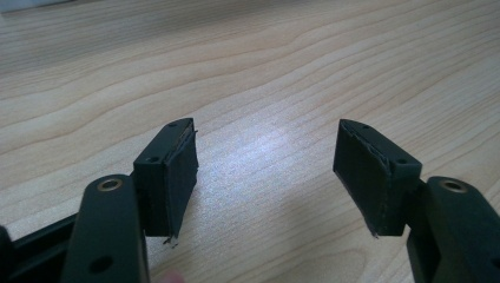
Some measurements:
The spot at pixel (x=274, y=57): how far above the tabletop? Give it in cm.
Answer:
0.0
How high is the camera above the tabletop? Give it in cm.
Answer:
11.7
